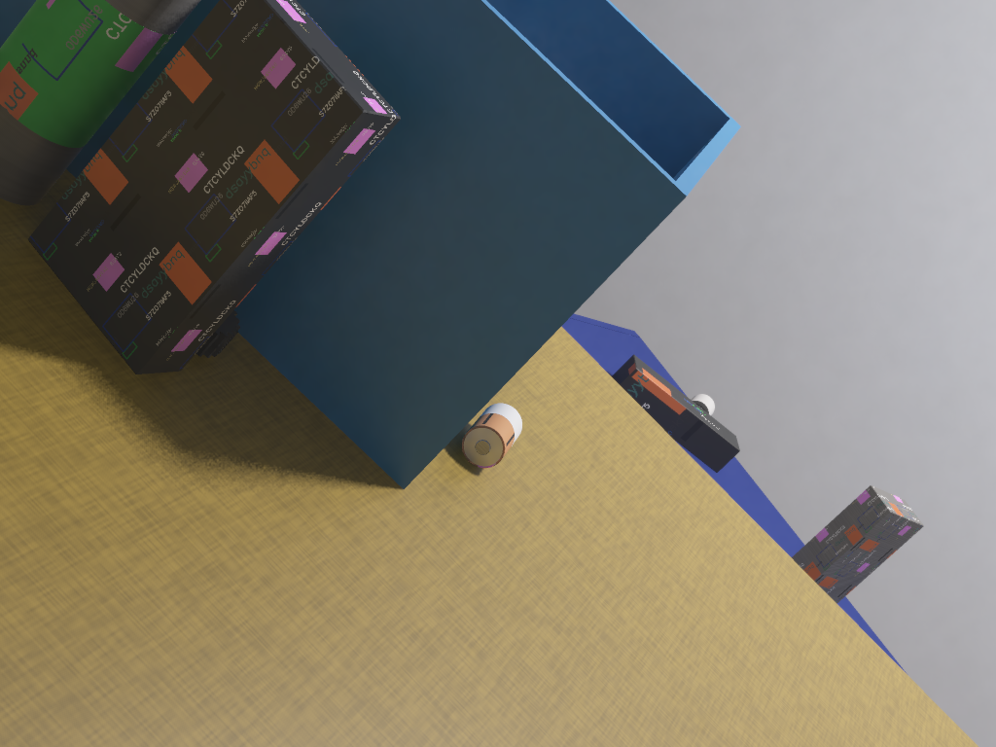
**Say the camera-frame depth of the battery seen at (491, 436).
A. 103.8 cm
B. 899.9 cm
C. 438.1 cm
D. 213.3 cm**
A. 103.8 cm

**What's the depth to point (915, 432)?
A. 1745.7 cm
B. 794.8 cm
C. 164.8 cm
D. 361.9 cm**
D. 361.9 cm

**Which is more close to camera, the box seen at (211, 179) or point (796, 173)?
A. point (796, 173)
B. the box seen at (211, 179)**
B. the box seen at (211, 179)

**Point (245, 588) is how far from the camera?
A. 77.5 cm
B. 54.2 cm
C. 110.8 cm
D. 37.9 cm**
A. 77.5 cm

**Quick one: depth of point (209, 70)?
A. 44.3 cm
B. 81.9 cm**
B. 81.9 cm

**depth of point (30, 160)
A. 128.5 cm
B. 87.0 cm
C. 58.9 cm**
B. 87.0 cm

